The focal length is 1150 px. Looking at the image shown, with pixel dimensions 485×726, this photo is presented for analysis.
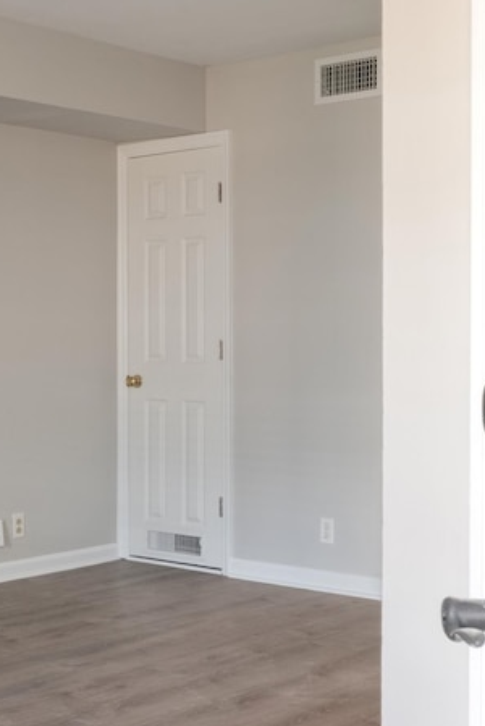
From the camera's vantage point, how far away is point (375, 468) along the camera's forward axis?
17.9ft

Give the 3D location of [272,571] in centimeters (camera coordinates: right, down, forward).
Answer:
(15, 105, 586)

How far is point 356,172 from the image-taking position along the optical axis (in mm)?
5503

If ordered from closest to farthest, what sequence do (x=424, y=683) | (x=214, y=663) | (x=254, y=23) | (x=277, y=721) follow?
(x=424, y=683) → (x=277, y=721) → (x=214, y=663) → (x=254, y=23)

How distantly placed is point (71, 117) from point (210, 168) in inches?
33.6

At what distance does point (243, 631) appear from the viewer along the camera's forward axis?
192 inches

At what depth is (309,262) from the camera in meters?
5.69

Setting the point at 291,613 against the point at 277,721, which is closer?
the point at 277,721

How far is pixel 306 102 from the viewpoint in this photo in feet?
18.7

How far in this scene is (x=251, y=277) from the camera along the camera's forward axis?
5.93m

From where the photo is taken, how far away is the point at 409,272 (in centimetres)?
181

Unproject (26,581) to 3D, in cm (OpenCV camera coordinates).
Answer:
(-110, 111, 583)

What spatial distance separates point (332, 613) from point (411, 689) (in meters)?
3.44

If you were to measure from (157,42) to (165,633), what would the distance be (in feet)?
9.06

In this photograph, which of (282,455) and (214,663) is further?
(282,455)

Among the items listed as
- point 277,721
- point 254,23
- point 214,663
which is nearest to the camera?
point 277,721

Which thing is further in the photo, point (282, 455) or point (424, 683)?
point (282, 455)

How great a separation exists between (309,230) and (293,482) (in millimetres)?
1251

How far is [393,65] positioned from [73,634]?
3.51m

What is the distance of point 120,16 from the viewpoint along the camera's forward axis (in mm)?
5039

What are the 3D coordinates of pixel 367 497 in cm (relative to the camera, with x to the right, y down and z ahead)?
(59, 63, 549)

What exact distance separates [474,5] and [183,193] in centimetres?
454

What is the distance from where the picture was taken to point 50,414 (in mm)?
6070
